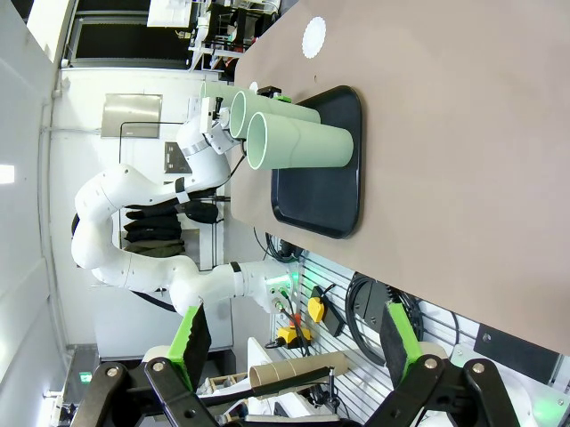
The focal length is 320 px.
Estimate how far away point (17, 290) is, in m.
2.465
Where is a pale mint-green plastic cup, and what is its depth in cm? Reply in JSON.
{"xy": [281, 142], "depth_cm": 44.8}
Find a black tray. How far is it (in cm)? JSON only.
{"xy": [313, 199], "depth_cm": 63.8}
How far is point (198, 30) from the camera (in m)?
2.677
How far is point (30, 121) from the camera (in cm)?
285.0
